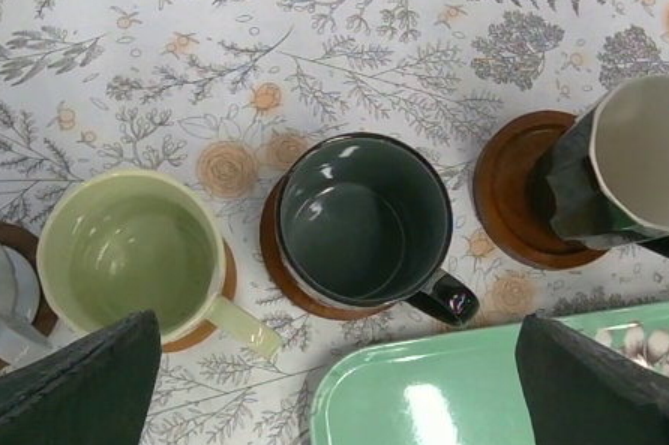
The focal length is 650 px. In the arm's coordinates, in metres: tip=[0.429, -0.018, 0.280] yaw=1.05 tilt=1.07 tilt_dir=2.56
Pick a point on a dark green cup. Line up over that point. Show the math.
Dark green cup: at (363, 201)
Going straight down, the gripper lands at: (291, 363)
Error right in the image: about 0.043 m
Error up in the image: about 0.102 m
Image right, in the arm's axes = (cos(yaw), sin(yaw)) = (cos(1.05), sin(1.05)) = (0.498, 0.867)
Image up, in the arm's axes = (-sin(yaw), cos(yaw)) = (-0.867, 0.498)
Move = error right * image right + error up * image up = 0.043 * (0.498, 0.867) + 0.102 * (-0.867, 0.498) = (-0.067, 0.088) m
Target = tip + move = (0.429, -0.018) + (-0.067, 0.088) = (0.362, 0.070) m
Length of the move = sqrt((-0.067)^2 + 0.088^2) = 0.111 m
Lined up to begin with (within 0.02 m)? 0.111 >= 0.02, so no
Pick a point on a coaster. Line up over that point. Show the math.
Coaster: at (513, 152)
Going straight down, the gripper lands at: (291, 363)
Error right in the image: about 0.146 m
Error up in the image: about 0.141 m
Image right, in the arm's axes = (cos(yaw), sin(yaw)) = (cos(1.05), sin(1.05)) = (0.498, 0.867)
Image up, in the arm's axes = (-sin(yaw), cos(yaw)) = (-0.867, 0.498)
Move = error right * image right + error up * image up = 0.146 * (0.498, 0.867) + 0.141 * (-0.867, 0.498) = (-0.050, 0.197) m
Target = tip + move = (0.429, -0.018) + (-0.050, 0.197) = (0.379, 0.179) m
Length of the move = sqrt((-0.050)^2 + 0.197^2) = 0.203 m
Lined up to begin with (within 0.02 m)? 0.203 >= 0.02, so no
